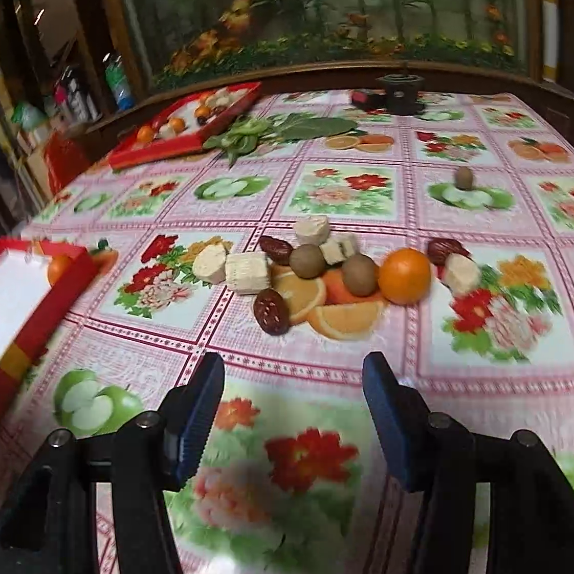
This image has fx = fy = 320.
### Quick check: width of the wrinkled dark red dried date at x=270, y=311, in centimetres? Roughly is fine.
2 centimetres.

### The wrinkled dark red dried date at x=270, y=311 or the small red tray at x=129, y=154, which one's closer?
The wrinkled dark red dried date.

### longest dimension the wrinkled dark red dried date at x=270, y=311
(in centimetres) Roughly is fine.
3 centimetres.

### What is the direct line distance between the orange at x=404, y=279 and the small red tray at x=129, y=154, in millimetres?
434 millimetres.

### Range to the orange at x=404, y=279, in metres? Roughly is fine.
0.16 metres.

